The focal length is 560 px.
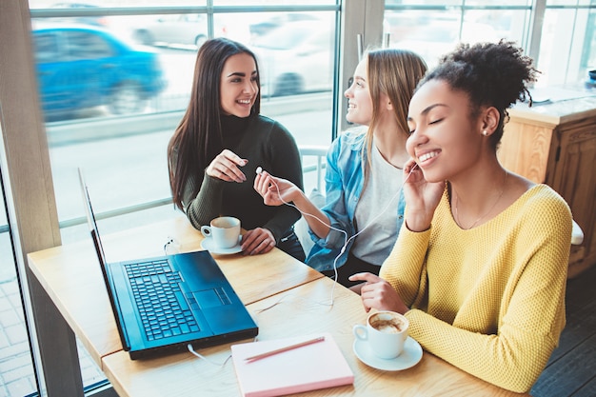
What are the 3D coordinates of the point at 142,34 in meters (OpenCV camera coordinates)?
(-0.53, -0.55, 1.89)

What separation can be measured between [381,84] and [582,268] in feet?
6.42

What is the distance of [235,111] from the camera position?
1.88 meters

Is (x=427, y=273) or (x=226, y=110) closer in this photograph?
(x=427, y=273)

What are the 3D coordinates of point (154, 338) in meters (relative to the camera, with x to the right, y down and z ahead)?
(-0.30, 0.29, 1.17)

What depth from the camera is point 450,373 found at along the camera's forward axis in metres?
1.10

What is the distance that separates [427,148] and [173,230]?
0.91m

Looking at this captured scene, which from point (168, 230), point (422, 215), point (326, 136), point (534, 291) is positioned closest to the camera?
point (534, 291)

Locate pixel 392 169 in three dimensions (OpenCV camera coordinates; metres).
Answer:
(0.31, -0.09, 1.85)

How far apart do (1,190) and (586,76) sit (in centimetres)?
353

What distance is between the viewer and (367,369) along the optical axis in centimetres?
110

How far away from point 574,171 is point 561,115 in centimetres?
42

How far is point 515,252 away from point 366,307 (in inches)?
14.0

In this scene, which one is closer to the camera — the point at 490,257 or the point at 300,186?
the point at 490,257

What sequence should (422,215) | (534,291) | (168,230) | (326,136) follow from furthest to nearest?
(326,136), (168,230), (422,215), (534,291)

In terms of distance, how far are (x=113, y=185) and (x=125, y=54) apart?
445 millimetres

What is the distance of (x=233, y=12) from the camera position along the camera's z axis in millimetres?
2080

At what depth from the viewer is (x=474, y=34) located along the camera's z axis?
119 inches

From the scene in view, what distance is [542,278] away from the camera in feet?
3.60

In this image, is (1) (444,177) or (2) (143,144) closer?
(1) (444,177)

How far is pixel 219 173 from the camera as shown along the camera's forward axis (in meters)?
1.69

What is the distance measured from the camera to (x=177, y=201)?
1.92 metres

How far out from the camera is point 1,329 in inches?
76.9
